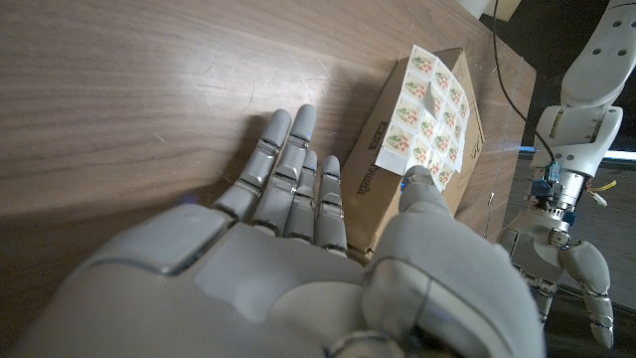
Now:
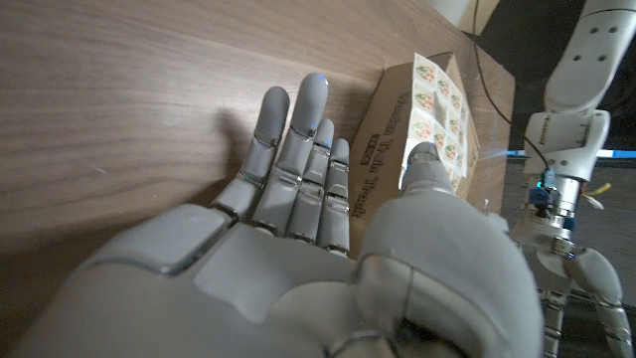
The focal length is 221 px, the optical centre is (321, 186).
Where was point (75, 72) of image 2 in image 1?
[145, 58]
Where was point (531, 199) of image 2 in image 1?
[533, 191]
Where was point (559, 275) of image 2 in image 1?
[552, 265]
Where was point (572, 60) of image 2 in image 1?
[592, 53]
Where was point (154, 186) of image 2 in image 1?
[198, 154]
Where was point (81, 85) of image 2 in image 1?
[149, 69]
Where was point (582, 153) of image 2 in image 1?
[591, 149]
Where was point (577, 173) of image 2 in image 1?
[583, 168]
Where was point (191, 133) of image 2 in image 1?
[227, 112]
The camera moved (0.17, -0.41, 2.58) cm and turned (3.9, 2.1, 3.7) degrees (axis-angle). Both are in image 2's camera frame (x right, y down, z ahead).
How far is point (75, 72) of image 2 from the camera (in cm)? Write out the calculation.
Match in image 1: (145, 58)
Lens distortion: small, but non-square pixels can throw off triangulation
Estimated depth ~ 9.6 cm
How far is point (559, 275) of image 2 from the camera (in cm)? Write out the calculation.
Match in image 1: (552, 265)
Lens distortion: small, but non-square pixels can throw off triangulation
Estimated depth ~ 32.8 cm
